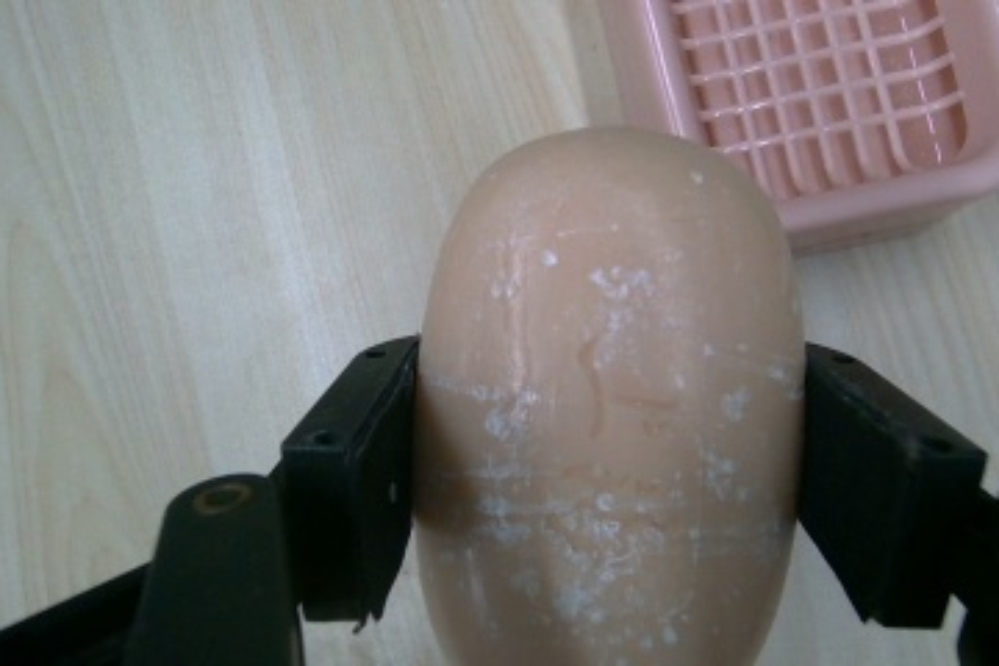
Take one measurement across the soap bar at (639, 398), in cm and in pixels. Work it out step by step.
True size ~ 5.1 cm
Endpoints: (417, 390), (799, 405)
Apparent size = sqrt((799 - 417)**2 + (405 - 390)**2) = 382 px
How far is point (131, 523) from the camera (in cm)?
16.2
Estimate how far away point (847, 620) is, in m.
0.154
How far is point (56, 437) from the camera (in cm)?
16.5
